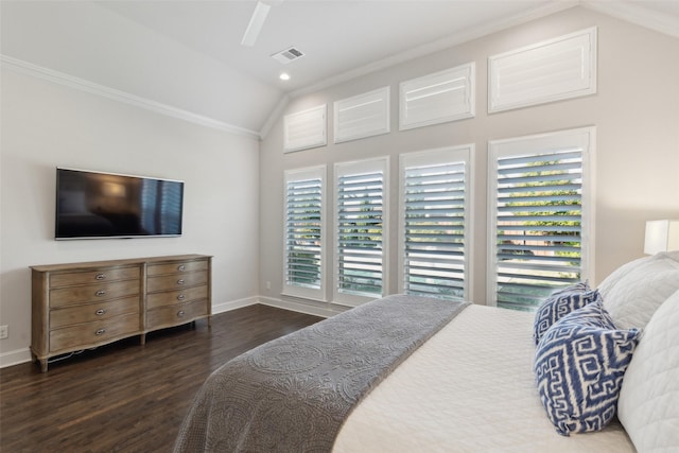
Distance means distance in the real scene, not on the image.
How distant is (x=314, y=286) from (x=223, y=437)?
3.37 m

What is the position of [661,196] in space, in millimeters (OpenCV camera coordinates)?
(2570, -237, 2535)

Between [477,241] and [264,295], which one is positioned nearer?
[477,241]

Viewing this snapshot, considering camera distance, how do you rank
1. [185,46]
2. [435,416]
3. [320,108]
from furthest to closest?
[320,108]
[185,46]
[435,416]

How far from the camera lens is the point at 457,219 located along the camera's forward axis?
3.44 m

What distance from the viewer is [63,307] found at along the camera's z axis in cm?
288

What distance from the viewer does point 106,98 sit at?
3.60 metres

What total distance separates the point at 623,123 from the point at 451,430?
3071 mm

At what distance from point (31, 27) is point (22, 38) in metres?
0.14

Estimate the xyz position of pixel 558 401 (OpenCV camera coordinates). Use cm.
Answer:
(67, 53, 97)

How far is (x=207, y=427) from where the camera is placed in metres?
1.26

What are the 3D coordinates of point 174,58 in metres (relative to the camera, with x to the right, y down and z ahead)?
(-1.90, -1.93, 3.66)

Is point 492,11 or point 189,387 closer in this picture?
point 189,387

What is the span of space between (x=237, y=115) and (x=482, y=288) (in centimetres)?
406

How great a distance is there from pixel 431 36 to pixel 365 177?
1.71m

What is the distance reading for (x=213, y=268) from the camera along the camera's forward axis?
15.3 feet

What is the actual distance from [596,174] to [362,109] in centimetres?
262

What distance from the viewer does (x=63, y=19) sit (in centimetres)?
290

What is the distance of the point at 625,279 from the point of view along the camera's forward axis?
1467mm

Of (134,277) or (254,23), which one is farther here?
(134,277)

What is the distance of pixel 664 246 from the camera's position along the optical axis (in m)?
2.05

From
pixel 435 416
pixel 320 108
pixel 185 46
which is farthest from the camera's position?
pixel 320 108

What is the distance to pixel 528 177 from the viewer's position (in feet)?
9.91
